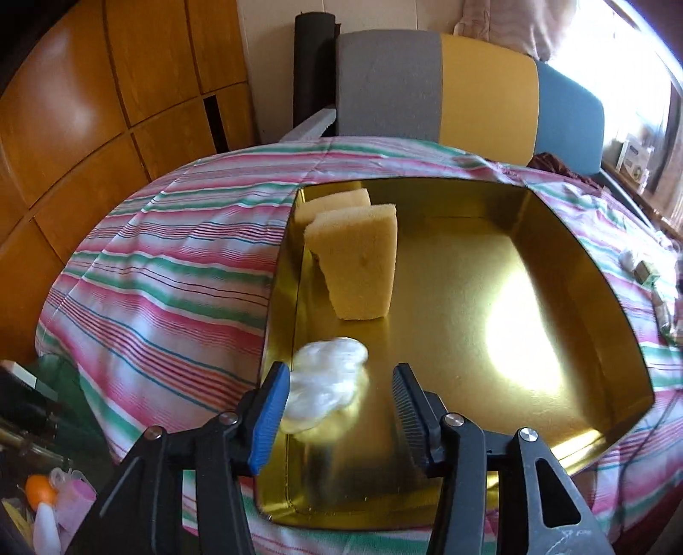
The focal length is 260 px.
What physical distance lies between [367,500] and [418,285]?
0.558 feet

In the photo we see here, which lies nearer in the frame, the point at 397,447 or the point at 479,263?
the point at 397,447

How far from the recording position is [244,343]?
0.196 m

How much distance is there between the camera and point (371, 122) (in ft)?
2.592

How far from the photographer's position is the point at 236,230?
0.964ft

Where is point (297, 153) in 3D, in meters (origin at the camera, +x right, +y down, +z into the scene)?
(-0.078, -0.267, 0.429)

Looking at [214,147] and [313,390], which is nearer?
[313,390]

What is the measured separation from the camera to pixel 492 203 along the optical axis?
0.843 feet

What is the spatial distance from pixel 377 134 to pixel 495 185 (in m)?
0.741

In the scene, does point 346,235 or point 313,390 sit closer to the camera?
point 313,390

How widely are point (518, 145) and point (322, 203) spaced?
0.938 m

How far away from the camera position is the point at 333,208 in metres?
0.207

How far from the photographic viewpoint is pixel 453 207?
0.876 feet

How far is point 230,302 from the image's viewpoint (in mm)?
225

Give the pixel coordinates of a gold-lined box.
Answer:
(569,284)

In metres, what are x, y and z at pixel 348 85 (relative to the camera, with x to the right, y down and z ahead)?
(0.034, -0.765, 0.711)

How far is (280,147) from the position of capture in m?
0.448

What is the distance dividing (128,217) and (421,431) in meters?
0.587
